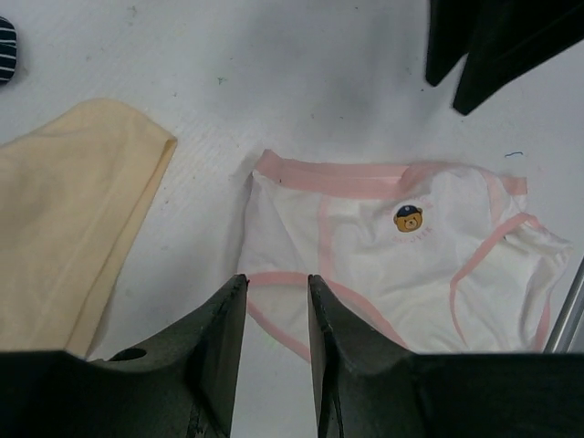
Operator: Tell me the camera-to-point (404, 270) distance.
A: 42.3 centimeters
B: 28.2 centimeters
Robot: B
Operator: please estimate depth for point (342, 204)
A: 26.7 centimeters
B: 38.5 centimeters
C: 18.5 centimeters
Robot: A
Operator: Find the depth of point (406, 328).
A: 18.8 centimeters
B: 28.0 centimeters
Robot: B
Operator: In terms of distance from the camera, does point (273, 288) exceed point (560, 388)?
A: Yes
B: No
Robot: A
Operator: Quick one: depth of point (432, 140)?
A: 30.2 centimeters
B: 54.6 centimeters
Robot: A
